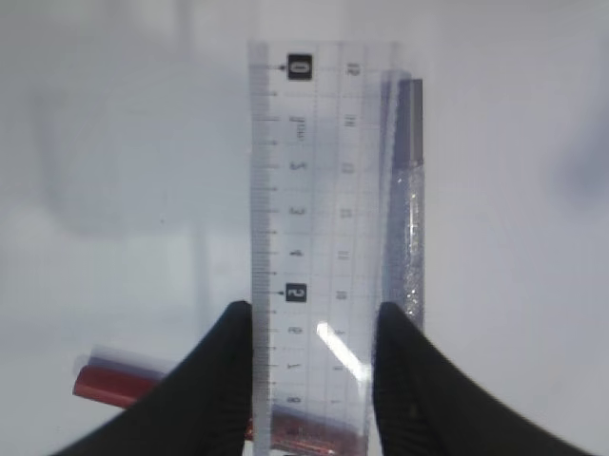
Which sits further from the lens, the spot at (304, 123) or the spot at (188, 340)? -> spot at (188, 340)
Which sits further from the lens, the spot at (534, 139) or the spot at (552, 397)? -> spot at (552, 397)
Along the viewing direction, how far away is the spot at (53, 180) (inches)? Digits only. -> 7.1
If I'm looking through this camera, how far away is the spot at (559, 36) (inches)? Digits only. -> 7.2
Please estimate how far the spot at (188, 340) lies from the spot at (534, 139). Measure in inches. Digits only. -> 6.6
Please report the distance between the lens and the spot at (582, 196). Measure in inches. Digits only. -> 7.8
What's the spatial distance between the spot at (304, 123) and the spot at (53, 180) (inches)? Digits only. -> 4.7
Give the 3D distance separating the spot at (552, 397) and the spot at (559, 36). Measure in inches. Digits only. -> 6.4
